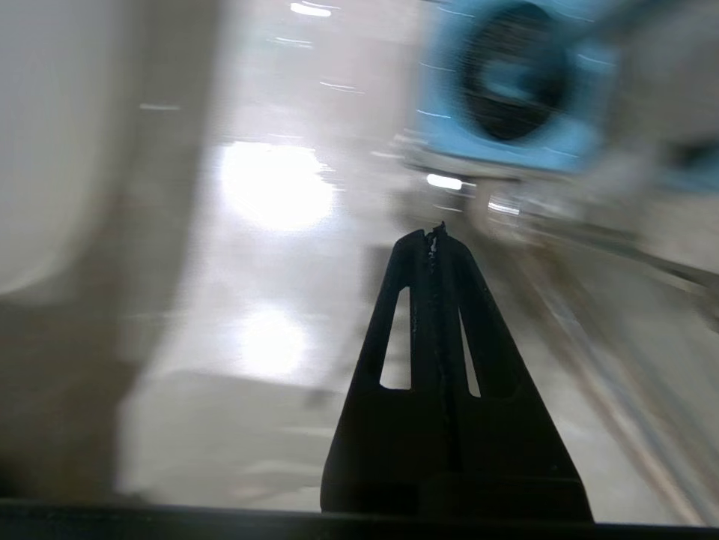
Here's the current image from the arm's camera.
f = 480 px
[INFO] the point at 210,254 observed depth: 0.46 m.
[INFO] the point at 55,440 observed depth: 0.50 m.
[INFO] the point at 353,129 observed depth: 0.44 m.
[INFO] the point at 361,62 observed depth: 0.43 m.
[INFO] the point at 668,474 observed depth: 0.47 m.
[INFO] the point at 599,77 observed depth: 0.26 m.
